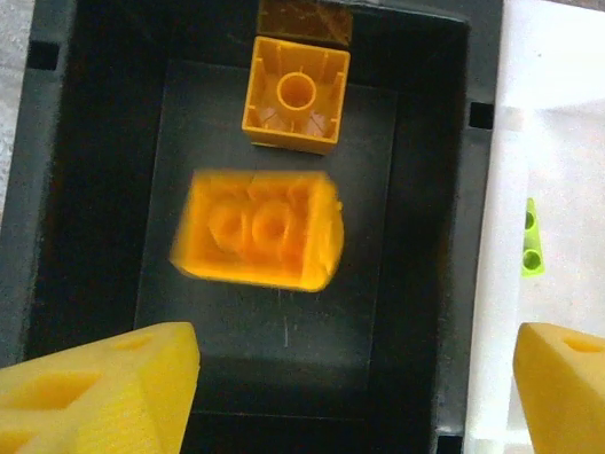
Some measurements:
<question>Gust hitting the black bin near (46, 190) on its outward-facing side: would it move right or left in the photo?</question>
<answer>right</answer>
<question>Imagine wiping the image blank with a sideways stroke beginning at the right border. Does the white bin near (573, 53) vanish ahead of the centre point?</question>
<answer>yes</answer>
